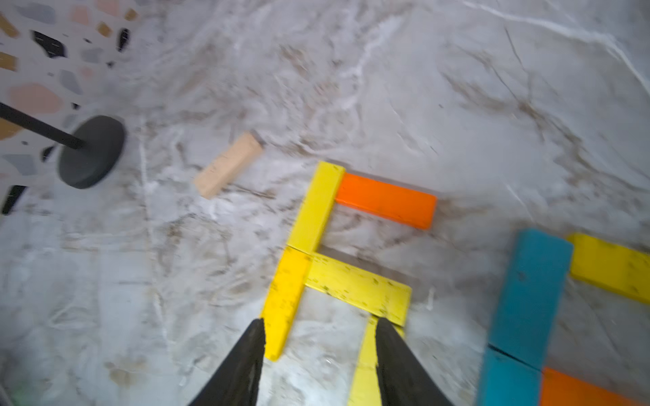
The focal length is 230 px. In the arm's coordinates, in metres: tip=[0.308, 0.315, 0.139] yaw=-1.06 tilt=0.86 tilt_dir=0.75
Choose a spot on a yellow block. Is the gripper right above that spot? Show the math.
Yellow block: pixel (364, 289)
Where the gripper would land: (357, 312)
Offset right in the image ≈ 0.008 m
Offset up in the image ≈ 0.017 m
Image right, in the arm's axes = (cos(yaw), sin(yaw)) = (cos(-1.06), sin(-1.06)) = (0.489, -0.872)
Image up, in the arm's axes = (-sin(yaw), cos(yaw)) = (0.872, 0.489)
Move = offset right × image right + offset up × image up = 0.008 × (0.489, -0.872) + 0.017 × (0.872, 0.489) = (0.019, 0.001) m
Target = tip + move = (0.308, 0.315) + (0.019, 0.001) = (0.327, 0.316) m
Distance to move = √(0.019² + 0.001²) = 0.019 m
Lined up (within 0.02 m)? 0.019 < 0.02, so yes
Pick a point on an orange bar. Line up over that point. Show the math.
Orange bar: pixel (407, 206)
Where the gripper would land: (357, 312)
Offset right in the image ≈ 0.052 m
Offset up in the image ≈ 0.084 m
Image right, in the arm's axes = (cos(yaw), sin(yaw)) = (cos(-1.06), sin(-1.06)) = (0.489, -0.872)
Image up, in the arm's axes = (-sin(yaw), cos(yaw)) = (0.872, 0.489)
Move = offset right × image right + offset up × image up = 0.052 × (0.489, -0.872) + 0.084 × (0.872, 0.489) = (0.099, -0.004) m
Target = tip + move = (0.308, 0.315) + (0.099, -0.004) = (0.407, 0.311) m
Distance to move = √(0.099² + (-0.004)²) = 0.099 m
Lined up before moving (within 0.02 m)? 0.099 ≥ 0.02, so no
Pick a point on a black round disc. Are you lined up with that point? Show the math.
Black round disc: pixel (86, 164)
Where the gripper would land: (357, 312)
Offset right in the image ≈ -0.386 m
Offset up in the image ≈ 0.178 m
Image right, in the arm's axes = (cos(yaw), sin(yaw)) = (cos(-1.06), sin(-1.06)) = (0.489, -0.872)
Image up, in the arm's axes = (-sin(yaw), cos(yaw)) = (0.872, 0.489)
Move = offset right × image right + offset up × image up = -0.386 × (0.489, -0.872) + 0.178 × (0.872, 0.489) = (-0.034, 0.424) m
Target = tip + move = (0.308, 0.315) + (-0.034, 0.424) = (0.274, 0.739) m
Distance to move = √((-0.034)² + 0.424²) = 0.425 m
Lined up (within 0.02 m)? 0.425 ≥ 0.02, so no
